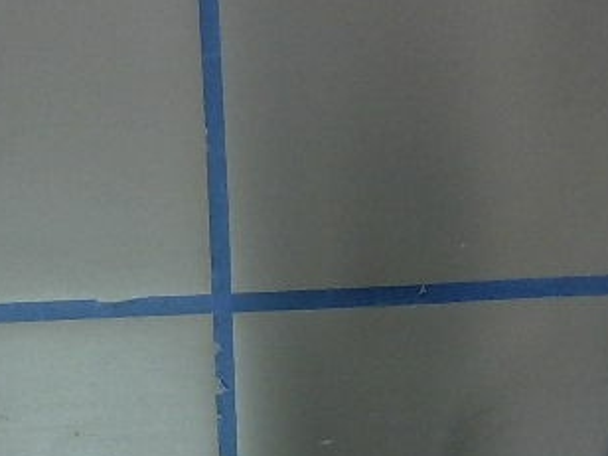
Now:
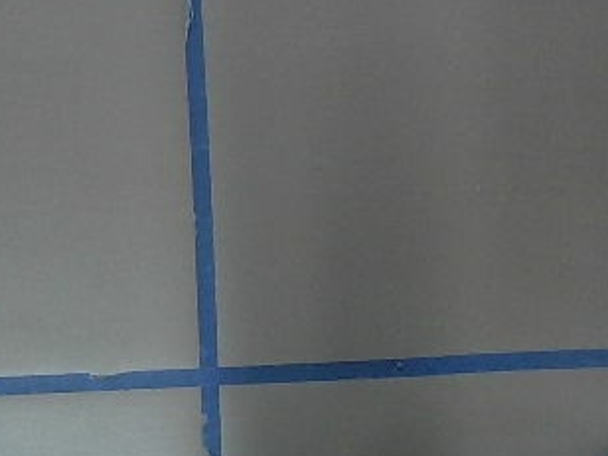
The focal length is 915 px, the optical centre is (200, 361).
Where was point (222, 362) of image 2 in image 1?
[235, 288]
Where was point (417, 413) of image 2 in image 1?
[442, 342]
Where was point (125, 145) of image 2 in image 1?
[133, 54]
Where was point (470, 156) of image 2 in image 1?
[506, 65]
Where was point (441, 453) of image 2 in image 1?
[466, 383]
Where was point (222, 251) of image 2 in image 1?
[236, 170]
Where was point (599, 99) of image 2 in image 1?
out of view
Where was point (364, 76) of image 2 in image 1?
out of view
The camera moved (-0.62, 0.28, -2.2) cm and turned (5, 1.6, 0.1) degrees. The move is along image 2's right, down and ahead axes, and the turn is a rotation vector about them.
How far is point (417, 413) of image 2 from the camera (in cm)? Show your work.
In image 1: (442, 342)
Lens distortion: small
Corrected for the turn = (442, 342) rotated by (-5, -1.6, -0.1) degrees = (415, 421)
Shift in y = 421 - 413 = 8 px, too small to triangulate
Depth ≈ 49.3 cm
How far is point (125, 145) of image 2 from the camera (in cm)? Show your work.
In image 1: (133, 54)
Lens distortion: small
Corrected for the turn = (133, 54) rotated by (-5, -1.6, -0.1) degrees = (109, 140)
Shift in x = 109 - 125 = -16 px
Pixels from centre = 109 - 200 = -91 px
Depth = (focal length × move right - pixels from centre × move ahead) / shift = (915 × (-0.62) - (-91) × (-2.2)) / (-16) = (-567.3 - 200.2) / (-16) = -767.5 / (-16) = 48.0 cm
